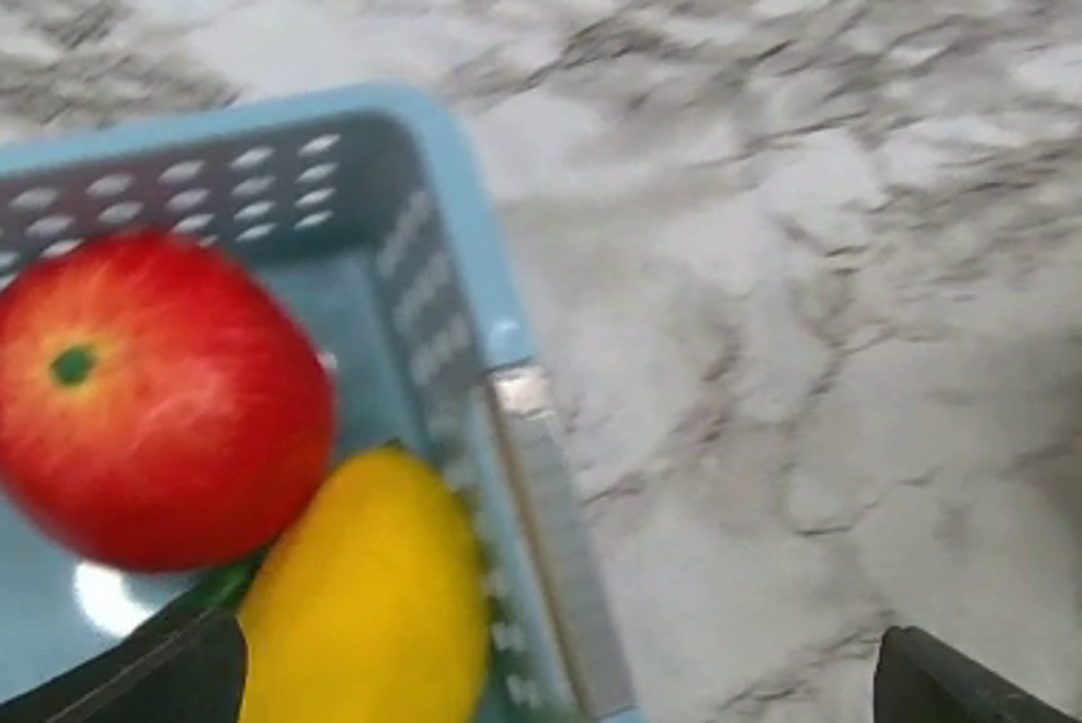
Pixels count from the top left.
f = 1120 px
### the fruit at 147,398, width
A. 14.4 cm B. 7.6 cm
B

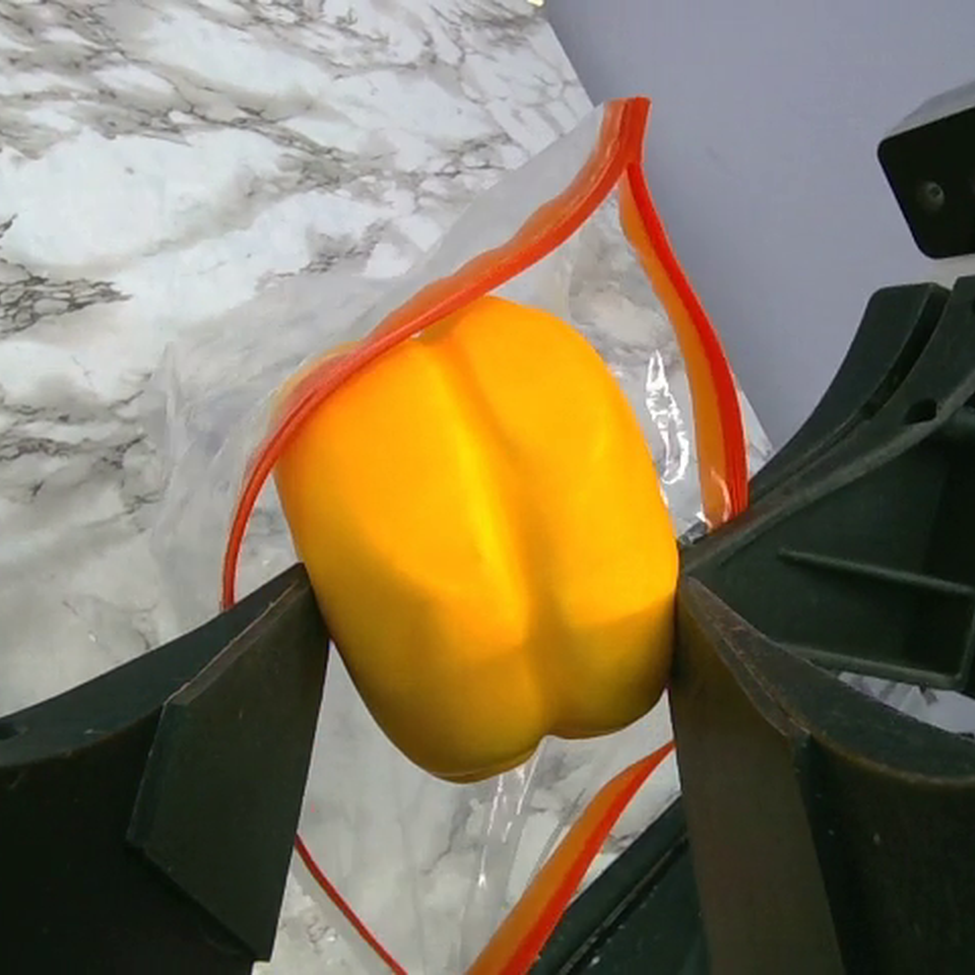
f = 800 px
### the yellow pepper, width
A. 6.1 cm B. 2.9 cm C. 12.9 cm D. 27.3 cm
A

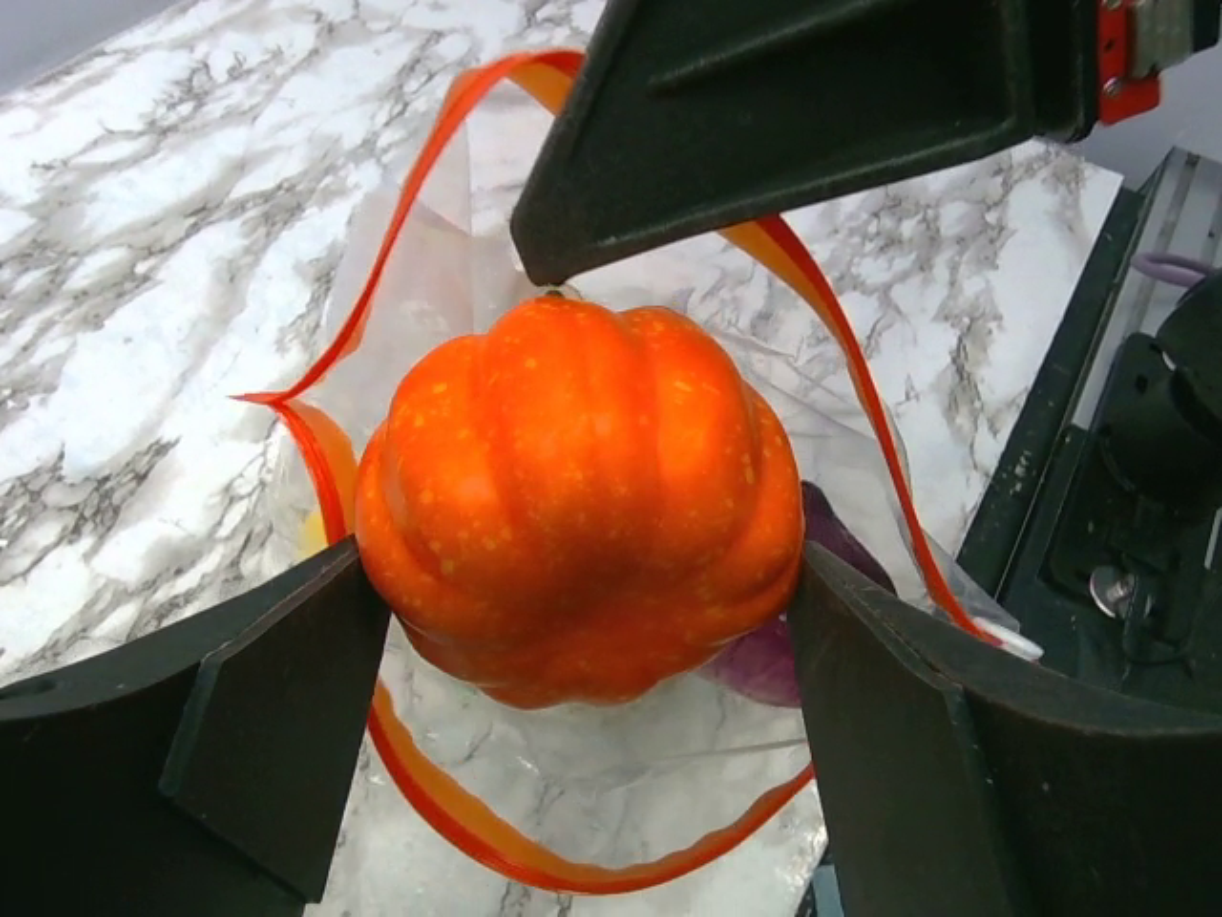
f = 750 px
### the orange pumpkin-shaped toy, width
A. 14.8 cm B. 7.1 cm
B

